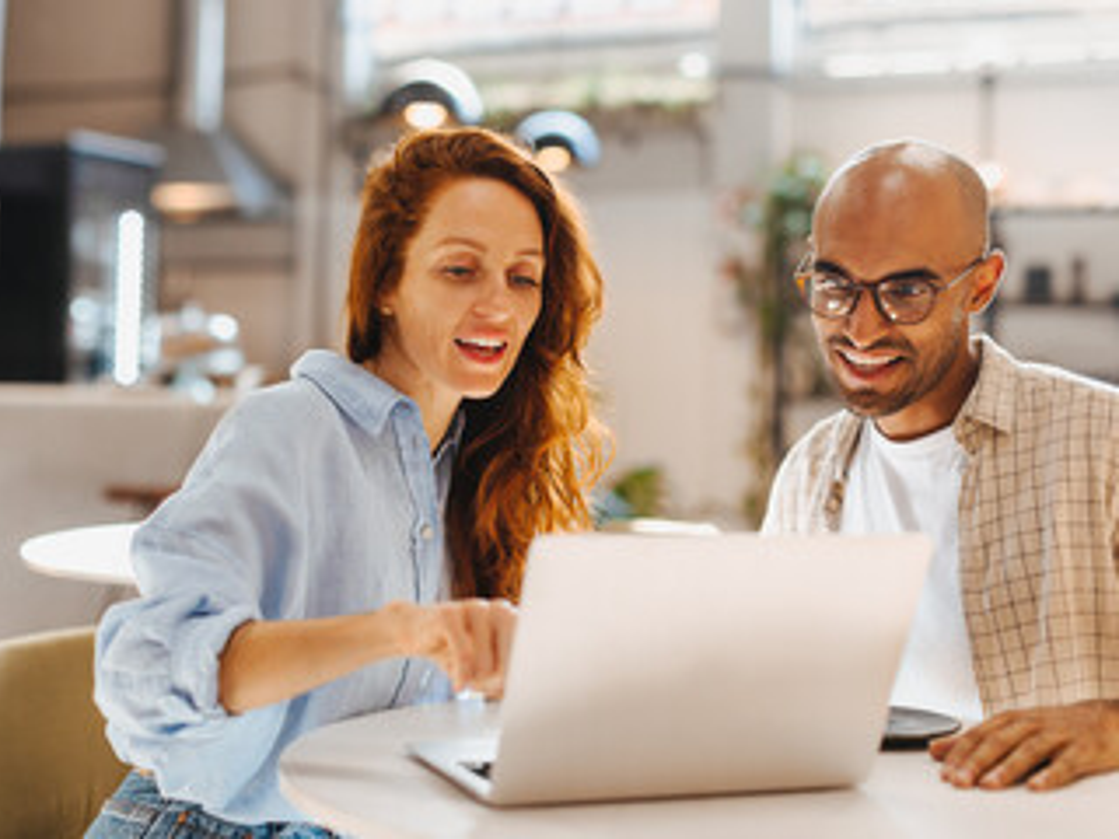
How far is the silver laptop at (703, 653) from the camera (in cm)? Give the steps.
Edges: (411, 747), (880, 747)
Real size ~ 35.8 cm
Size in pixels = 880 - 411 = 469 px
Focal length ~ 1570 px
Depth = focal length * real size / size in pixels = 1570 * 35.8 / 469 = 119.8 cm
